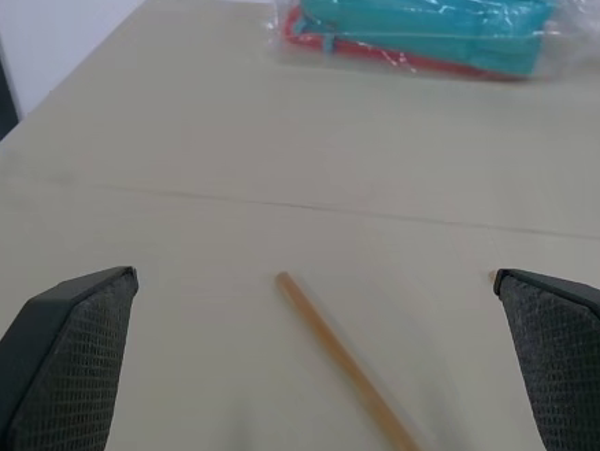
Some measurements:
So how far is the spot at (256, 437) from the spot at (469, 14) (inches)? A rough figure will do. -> 16in
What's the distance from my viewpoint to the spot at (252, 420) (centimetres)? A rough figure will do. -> 20cm
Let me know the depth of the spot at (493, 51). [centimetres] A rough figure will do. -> 47cm
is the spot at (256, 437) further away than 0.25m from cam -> nope
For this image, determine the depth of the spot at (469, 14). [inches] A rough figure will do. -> 18in
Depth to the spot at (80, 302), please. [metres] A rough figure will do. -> 0.08m
